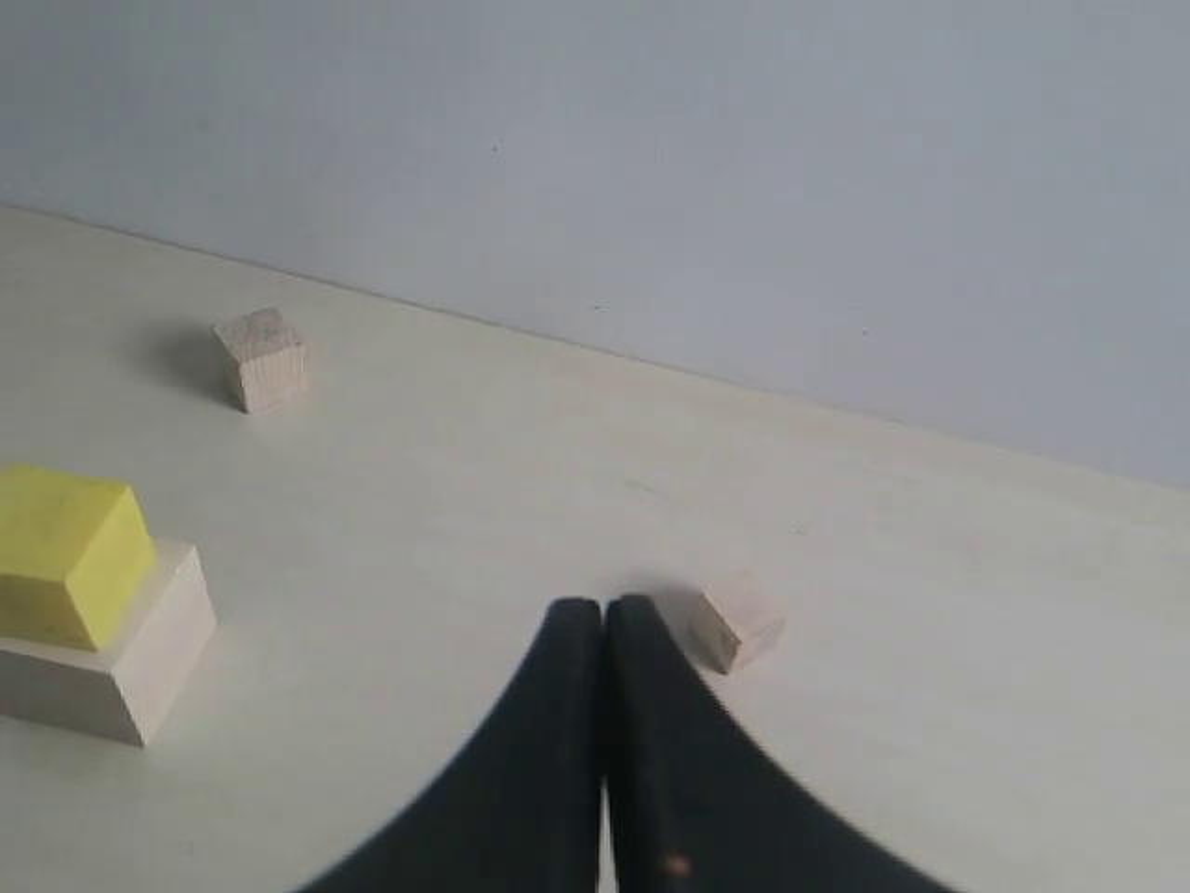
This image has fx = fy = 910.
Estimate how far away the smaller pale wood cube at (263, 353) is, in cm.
67.5
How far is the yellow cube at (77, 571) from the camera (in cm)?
43.6
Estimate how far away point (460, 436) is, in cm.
69.3
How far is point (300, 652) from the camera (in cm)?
55.2
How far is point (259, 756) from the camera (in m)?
0.51
